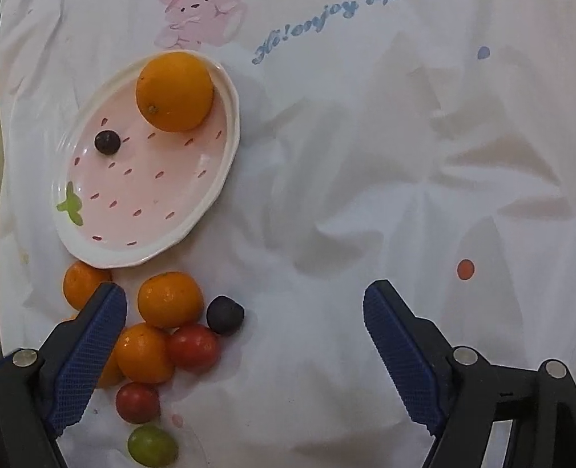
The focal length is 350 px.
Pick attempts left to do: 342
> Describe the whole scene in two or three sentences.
A pink plate with a pale rim sits on a wrinkled whitish cloth, holding an orange fruit and a small dark round item. More round orange, red, dark and green items lie together on the cloth beside the plate. Black gripper parts reach in from the bottom of the view.
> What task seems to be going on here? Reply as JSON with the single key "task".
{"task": "moving round fruit between the cloth and the plate"}
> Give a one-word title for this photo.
Fruit
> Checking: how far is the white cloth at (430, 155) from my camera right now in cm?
Roughly 19.5 centimetres.
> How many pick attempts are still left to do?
There are 342 pick attempts left to do.
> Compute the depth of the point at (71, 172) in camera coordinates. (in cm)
I'd say 28.7 centimetres.
